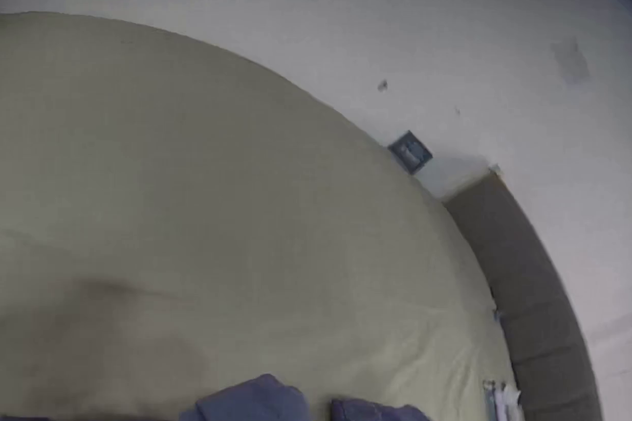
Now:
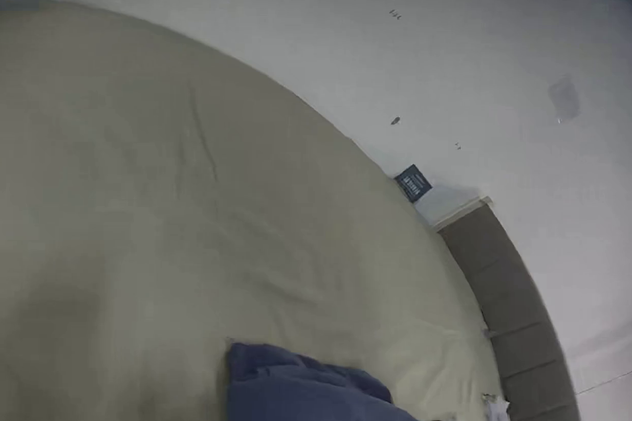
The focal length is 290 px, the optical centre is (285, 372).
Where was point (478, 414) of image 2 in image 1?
[476, 406]
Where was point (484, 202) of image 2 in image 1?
[493, 171]
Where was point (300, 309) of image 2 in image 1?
[153, 302]
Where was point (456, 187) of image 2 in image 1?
[460, 156]
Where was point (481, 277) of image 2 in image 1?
[490, 251]
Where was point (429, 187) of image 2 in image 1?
[429, 156]
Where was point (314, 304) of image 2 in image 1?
[180, 293]
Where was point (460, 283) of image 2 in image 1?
[465, 257]
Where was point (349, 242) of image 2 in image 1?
[275, 212]
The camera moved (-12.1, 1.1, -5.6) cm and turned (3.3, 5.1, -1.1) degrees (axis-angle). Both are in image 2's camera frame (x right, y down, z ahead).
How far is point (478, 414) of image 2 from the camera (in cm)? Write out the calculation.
Same point in image 1: (476, 406)
Lens distortion: too large to triangulate
Depth by eye: about 60.2 cm
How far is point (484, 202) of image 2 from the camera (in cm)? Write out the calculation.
Same point in image 1: (493, 171)
Lens distortion: too large to triangulate
Depth by eye: about 99.6 cm
